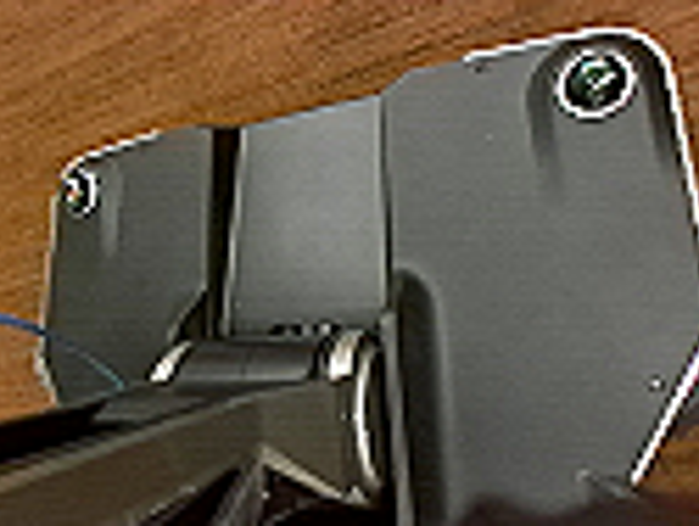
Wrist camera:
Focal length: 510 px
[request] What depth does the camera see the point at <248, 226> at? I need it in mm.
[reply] Somewhere near 528 mm.
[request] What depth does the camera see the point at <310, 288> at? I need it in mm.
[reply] Somewhere near 486 mm.
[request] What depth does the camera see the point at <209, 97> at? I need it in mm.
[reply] Somewhere near 781 mm.
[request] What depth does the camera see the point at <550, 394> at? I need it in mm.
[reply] Somewhere near 375 mm.
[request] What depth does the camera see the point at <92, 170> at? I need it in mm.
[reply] Somewhere near 569 mm.
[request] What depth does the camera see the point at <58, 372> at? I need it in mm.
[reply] Somewhere near 556 mm.
